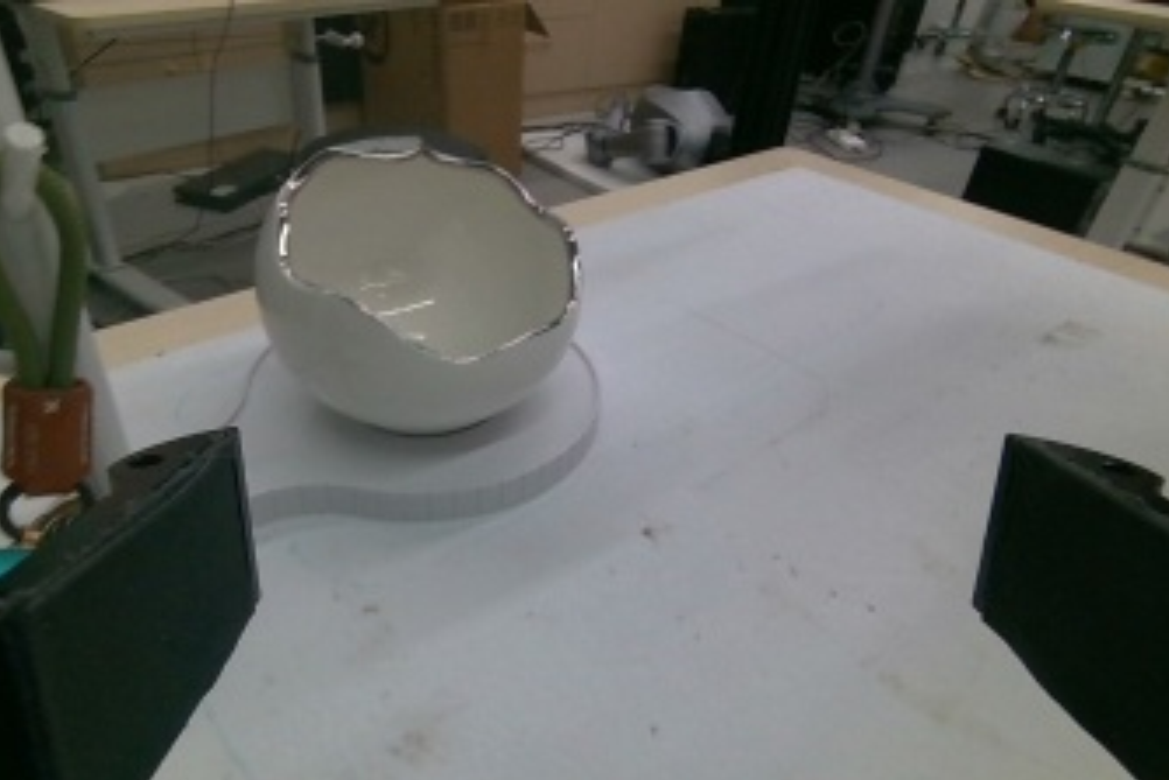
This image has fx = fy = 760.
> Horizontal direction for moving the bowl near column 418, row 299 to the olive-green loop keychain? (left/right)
left
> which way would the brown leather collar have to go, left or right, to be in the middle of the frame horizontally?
right
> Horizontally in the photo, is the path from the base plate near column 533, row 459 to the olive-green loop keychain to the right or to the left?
left
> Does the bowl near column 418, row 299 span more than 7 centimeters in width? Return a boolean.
true
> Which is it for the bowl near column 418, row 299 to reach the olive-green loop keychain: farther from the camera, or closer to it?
closer
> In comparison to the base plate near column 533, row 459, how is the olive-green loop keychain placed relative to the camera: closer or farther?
closer
